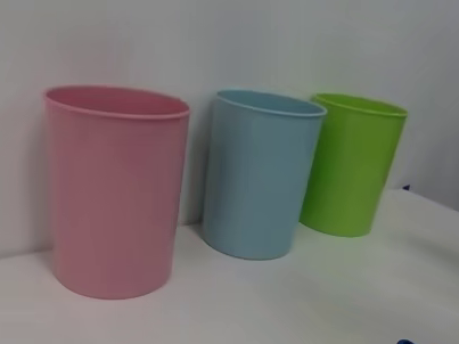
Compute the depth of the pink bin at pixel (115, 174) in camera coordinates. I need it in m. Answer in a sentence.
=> Measured from the camera, the pink bin at pixel (115, 174) is 0.444 m away.
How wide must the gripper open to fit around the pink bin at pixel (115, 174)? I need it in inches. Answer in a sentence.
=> From the image, the width of the pink bin at pixel (115, 174) is estimated at 5.4 in.
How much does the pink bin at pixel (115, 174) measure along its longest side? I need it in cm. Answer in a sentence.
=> The length of the pink bin at pixel (115, 174) is about 25.4 cm.
